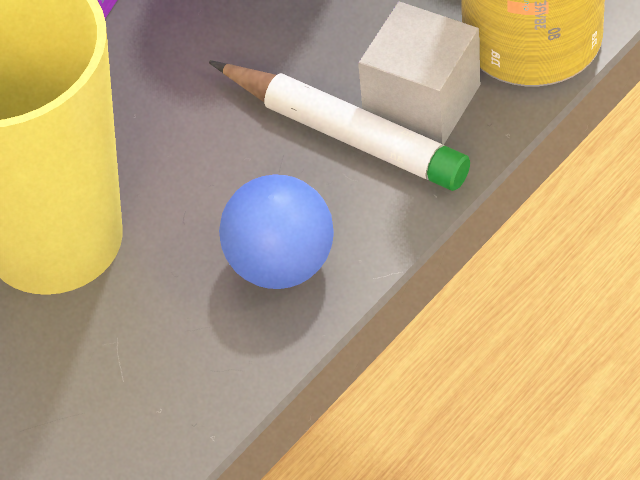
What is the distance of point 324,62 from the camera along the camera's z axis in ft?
2.69

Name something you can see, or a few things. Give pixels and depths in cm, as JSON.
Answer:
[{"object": "ball", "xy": [276, 231], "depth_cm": 73.0}, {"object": "block", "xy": [421, 71], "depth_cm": 77.1}]

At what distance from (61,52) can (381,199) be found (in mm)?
129

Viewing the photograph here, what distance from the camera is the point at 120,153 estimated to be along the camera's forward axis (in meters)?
0.80

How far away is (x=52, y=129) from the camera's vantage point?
68.4 cm

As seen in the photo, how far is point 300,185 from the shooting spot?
741 mm

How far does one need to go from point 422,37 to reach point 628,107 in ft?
2.85

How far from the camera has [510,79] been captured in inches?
31.47

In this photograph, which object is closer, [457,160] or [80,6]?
[80,6]

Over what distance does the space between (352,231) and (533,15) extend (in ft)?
0.33

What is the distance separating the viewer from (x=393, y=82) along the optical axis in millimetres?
775

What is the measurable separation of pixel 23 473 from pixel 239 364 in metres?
0.08

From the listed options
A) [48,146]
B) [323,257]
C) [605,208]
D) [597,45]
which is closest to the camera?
[48,146]

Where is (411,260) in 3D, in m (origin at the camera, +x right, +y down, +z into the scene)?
(0.032, 0.007, 0.762)

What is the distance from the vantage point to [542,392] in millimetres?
1484

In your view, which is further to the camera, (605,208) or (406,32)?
(605,208)

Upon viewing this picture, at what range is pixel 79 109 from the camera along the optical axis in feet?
2.25

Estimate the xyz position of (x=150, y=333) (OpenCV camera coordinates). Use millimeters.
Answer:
(-59, 33, 752)
